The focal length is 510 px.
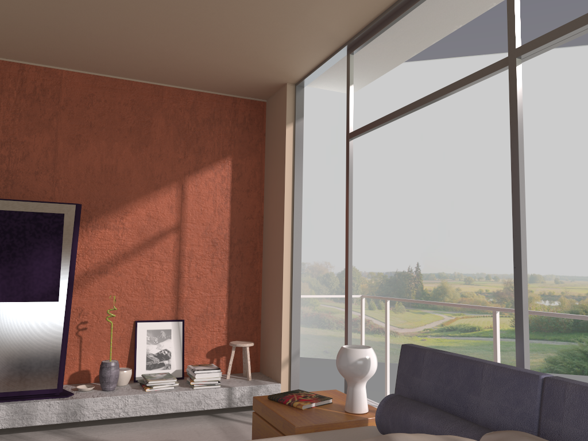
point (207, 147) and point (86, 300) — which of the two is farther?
point (207, 147)

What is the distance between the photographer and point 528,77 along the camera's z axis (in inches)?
806

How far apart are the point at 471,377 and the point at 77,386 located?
352 cm

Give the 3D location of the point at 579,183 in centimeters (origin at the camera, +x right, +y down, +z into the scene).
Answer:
(1098, -142, 1957)

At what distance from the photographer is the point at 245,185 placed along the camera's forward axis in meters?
5.37

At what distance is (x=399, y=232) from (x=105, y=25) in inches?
725

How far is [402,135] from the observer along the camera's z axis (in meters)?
21.6

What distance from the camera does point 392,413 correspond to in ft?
7.24

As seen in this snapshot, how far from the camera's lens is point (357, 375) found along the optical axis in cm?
266

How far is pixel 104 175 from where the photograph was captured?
15.8 ft

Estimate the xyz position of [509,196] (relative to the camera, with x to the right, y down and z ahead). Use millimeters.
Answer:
(8539, -946, 20220)

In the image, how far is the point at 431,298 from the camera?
20638 millimetres

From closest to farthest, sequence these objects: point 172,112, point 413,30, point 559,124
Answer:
point 413,30 → point 172,112 → point 559,124

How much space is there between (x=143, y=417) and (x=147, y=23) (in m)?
3.31

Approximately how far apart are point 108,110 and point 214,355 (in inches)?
103

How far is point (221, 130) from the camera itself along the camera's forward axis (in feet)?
17.4

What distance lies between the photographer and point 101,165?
4809 millimetres

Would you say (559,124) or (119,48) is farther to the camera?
(559,124)

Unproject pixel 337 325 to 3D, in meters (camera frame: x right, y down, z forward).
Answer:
(1.86, 4.46, 21.56)

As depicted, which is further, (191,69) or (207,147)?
(207,147)

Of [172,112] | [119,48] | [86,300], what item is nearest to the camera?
[119,48]

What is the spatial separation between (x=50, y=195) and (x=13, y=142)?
56cm

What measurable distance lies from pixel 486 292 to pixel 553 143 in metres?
6.40
